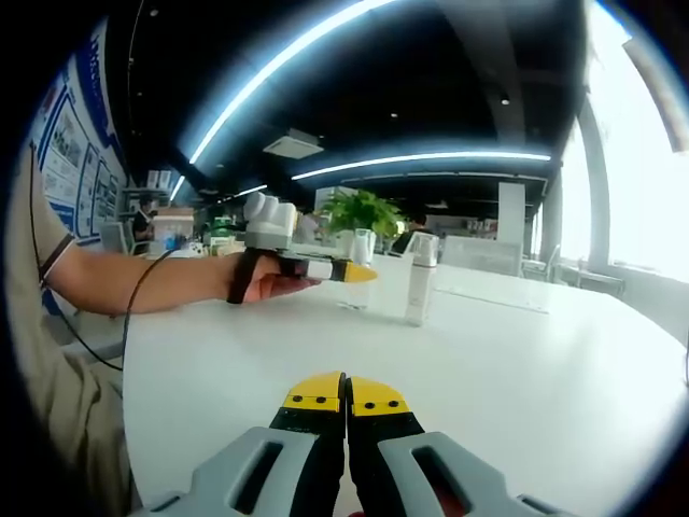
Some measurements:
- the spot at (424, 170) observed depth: 442 cm.
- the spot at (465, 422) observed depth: 11 cm.
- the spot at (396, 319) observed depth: 32 cm.
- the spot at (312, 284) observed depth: 34 cm.
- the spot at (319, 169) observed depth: 478 cm.
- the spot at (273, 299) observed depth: 37 cm.
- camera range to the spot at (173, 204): 450 cm.
